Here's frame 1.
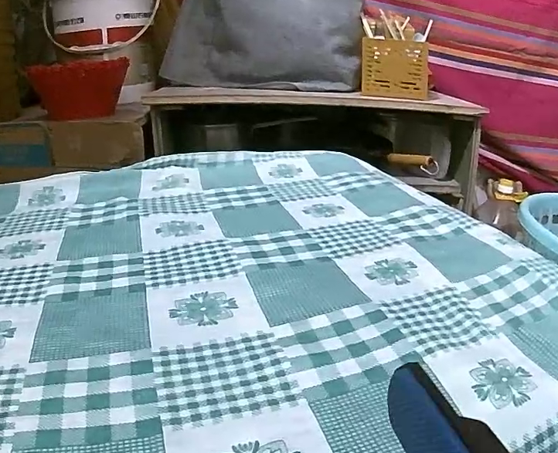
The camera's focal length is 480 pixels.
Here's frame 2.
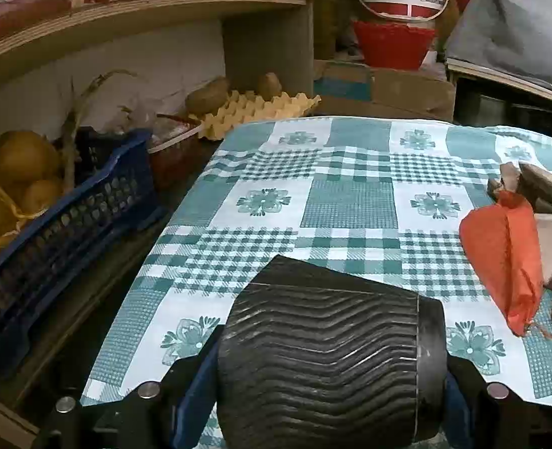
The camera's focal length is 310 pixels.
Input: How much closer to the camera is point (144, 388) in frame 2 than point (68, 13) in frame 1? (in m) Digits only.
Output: 0.952
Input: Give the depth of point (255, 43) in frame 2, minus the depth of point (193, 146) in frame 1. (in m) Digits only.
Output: -0.376
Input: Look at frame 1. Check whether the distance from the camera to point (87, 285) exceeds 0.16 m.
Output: Yes.
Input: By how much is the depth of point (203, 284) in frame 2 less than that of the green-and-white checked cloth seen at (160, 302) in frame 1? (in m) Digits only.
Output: 0.126
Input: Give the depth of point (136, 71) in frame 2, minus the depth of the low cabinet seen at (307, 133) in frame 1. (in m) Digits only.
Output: -0.701
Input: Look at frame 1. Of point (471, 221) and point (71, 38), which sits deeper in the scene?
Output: point (71, 38)
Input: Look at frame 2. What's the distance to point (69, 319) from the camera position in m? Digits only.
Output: 0.291
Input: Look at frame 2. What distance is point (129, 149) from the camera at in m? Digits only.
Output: 0.341
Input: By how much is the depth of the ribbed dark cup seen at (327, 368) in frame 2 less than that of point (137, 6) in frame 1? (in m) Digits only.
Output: 0.986
